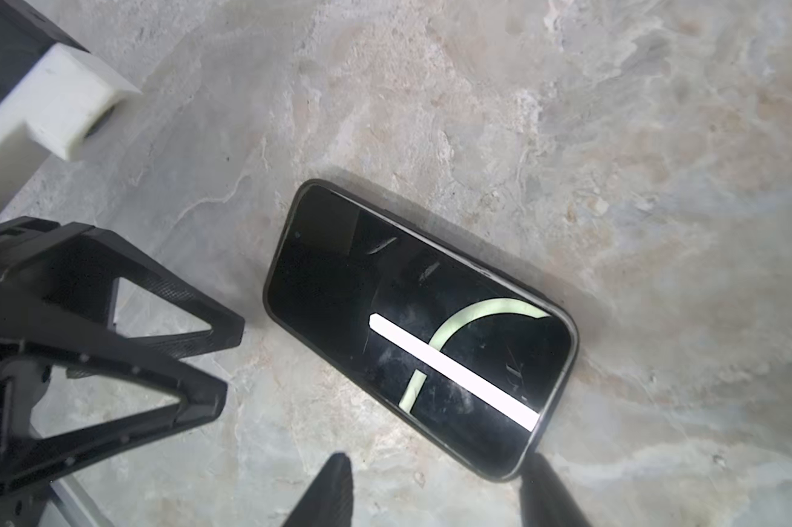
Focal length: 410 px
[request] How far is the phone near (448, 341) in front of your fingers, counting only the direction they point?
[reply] 3.2 inches
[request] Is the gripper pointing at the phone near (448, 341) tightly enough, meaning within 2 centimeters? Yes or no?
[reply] no
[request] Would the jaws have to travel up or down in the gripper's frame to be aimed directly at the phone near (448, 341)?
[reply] down
